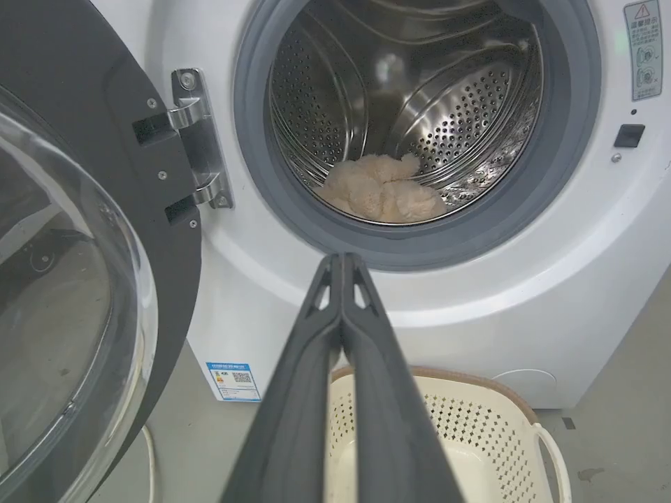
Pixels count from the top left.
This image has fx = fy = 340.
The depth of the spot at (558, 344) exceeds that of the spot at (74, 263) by one hundred ninety-four millimetres.
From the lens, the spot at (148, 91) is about two hundred sixty-six millimetres away.
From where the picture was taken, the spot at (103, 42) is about two hundred twenty-nine millimetres away.
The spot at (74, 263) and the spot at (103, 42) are one hundred fifty-six millimetres apart.
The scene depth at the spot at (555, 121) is three hundred seventeen millimetres.
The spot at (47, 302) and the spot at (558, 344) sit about five hundred fifty-seven millimetres from each other.
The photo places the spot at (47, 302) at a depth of two hundred sixty millimetres.
